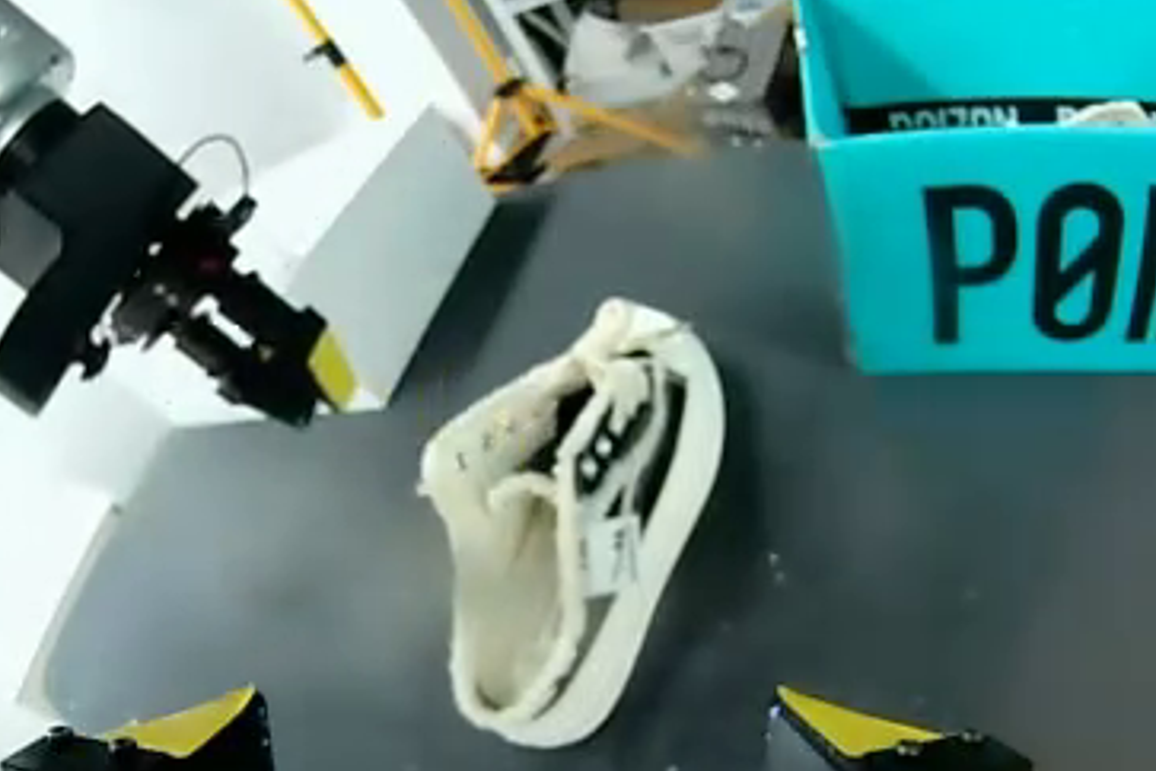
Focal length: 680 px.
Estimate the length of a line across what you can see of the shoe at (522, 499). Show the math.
Physical span ≈ 13.9 cm
Opposite edges: (424, 457), (673, 564)
Apparent span = √((673 - 424)² + (564 - 457)²) = 271 px
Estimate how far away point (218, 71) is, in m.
1.57
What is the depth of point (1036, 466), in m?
0.27
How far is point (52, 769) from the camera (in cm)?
6.4
